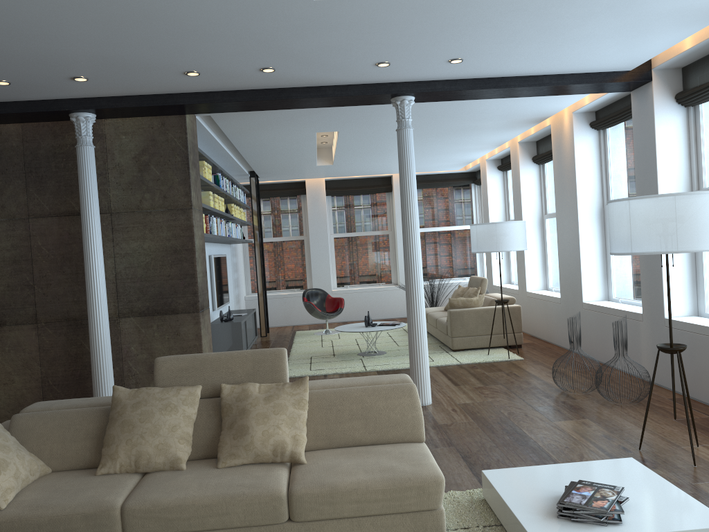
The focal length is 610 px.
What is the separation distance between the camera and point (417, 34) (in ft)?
14.3

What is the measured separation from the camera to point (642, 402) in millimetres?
5418

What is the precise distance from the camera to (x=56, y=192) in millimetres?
5835

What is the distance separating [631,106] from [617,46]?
1.78 metres

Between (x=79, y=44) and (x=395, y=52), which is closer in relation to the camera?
(x=79, y=44)

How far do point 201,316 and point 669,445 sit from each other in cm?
413

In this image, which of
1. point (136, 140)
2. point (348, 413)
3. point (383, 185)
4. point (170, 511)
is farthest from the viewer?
point (383, 185)

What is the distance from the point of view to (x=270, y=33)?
13.6 feet

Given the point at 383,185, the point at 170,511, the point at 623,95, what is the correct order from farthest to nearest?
the point at 383,185
the point at 623,95
the point at 170,511

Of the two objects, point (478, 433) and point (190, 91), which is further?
point (190, 91)

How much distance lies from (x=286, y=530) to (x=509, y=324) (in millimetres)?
6022

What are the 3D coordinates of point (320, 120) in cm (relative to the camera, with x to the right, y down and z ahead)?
(-38, -166, 702)

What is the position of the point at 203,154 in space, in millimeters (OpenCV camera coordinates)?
(-1654, -1228, 6743)

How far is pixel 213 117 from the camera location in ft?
21.3

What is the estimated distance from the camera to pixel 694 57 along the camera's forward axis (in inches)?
212

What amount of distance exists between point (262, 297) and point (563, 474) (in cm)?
842

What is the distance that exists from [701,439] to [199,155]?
17.6 ft

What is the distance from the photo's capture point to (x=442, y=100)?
597cm

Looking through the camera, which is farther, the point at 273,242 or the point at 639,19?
the point at 273,242

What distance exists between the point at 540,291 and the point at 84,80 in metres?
6.94

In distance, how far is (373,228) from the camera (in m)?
13.2

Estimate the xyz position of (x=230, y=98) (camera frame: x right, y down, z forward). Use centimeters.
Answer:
(-111, -149, 549)

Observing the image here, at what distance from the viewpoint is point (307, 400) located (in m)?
3.48
